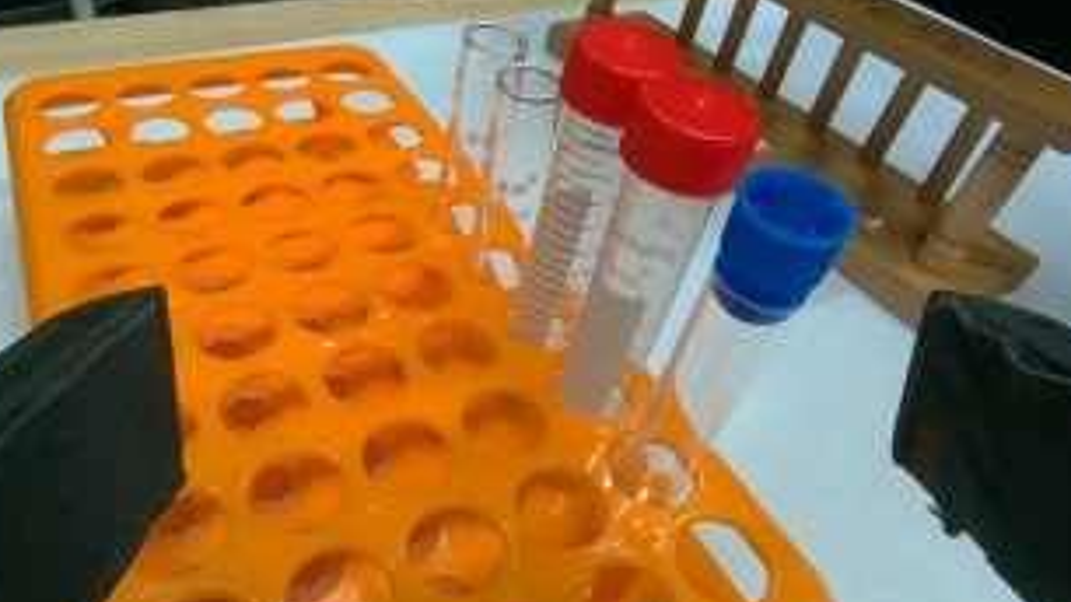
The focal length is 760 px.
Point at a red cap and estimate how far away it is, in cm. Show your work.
Location: (694, 127)
Endpoints: (632, 112), (752, 160)
Apparent size = √((752 − 632)² + (160 − 112)²) = 129 px
Actual size ≈ 2.0 cm
Depth = focal length × actual size ÷ apparent size = 760 × 2.0 ÷ 129 = 11.8 cm
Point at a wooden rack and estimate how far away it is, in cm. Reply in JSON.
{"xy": [925, 246], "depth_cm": 27.7}
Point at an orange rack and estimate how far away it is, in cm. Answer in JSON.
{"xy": [400, 558], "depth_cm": 13.5}
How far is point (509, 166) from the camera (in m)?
0.17
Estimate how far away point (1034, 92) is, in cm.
23.4
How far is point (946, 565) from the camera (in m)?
0.20
